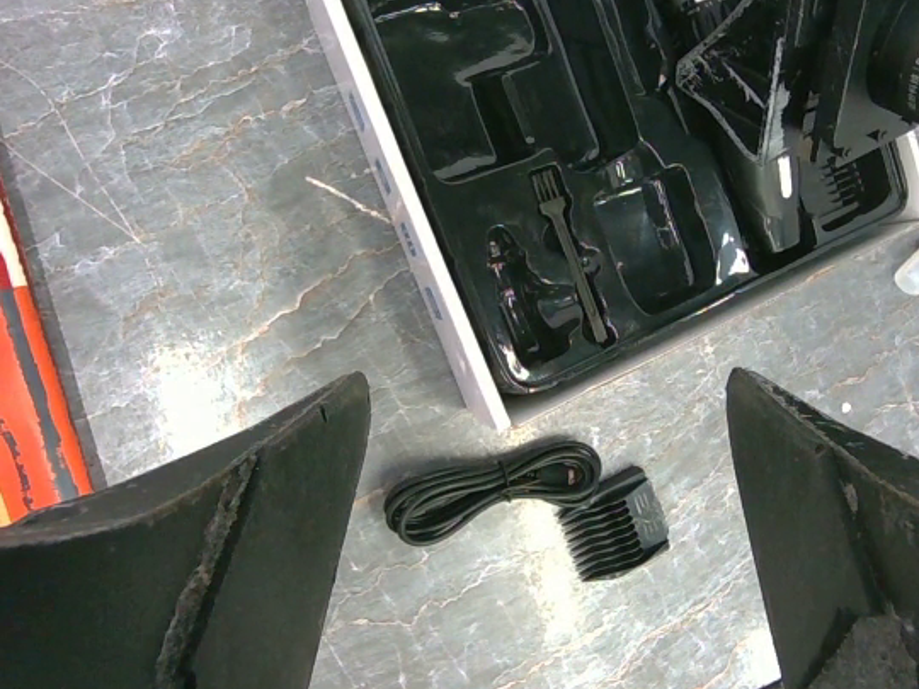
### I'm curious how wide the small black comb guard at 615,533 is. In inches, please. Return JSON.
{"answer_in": 2.1}

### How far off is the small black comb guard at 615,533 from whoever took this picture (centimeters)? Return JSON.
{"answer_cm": 35.3}

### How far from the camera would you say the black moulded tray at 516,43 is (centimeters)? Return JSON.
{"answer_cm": 32.8}

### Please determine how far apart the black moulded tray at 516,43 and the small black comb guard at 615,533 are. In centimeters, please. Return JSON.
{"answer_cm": 25.7}

